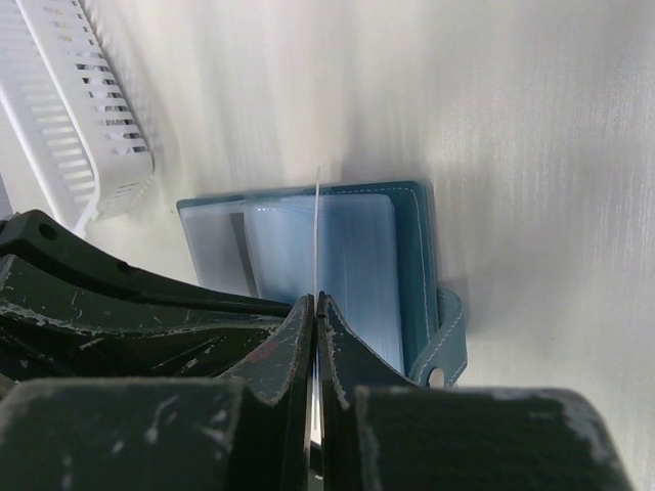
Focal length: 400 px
Please tell me the depth of the spot at pixel (432, 340) as seen from the camera.
A: 268 millimetres
B: 136 millimetres
-> B
Estimate the camera's range to the spot at pixel (271, 242).
A: 189 millimetres
B: 95 millimetres
-> A
Calculate the distance from the spot at pixel (468, 211) to the spot at pixel (486, 169). (in mm)
-> 15 millimetres
Would you say the spot at pixel (236, 157) or the spot at pixel (468, 211) is farther from the camera?
A: the spot at pixel (236, 157)
B: the spot at pixel (468, 211)
-> A
Distance from camera: which is greater, the spot at pixel (226, 244) or the spot at pixel (388, 242)?
A: the spot at pixel (226, 244)
B: the spot at pixel (388, 242)
-> A
